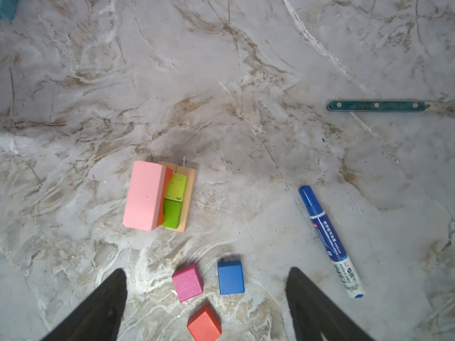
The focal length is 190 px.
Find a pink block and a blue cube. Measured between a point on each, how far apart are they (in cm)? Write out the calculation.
Pink block: pixel (187, 281), depth ≈ 23.1 cm
Blue cube: pixel (231, 270), depth ≈ 22.9 cm
Gap across the image ≈ 5.4 cm
Depth gap = 23.1 − 22.9 = 0.2 cm
Total distance = √(gap across the image² + depth gap²) = √(5.4² + 0.2²) = 5.4 cm
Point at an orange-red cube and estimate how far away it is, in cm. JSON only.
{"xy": [204, 324], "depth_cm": 22.5}
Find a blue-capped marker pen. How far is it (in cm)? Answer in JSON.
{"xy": [331, 242], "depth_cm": 22.3}
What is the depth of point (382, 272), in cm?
23.4
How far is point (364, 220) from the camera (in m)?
0.241
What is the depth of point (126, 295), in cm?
9.6
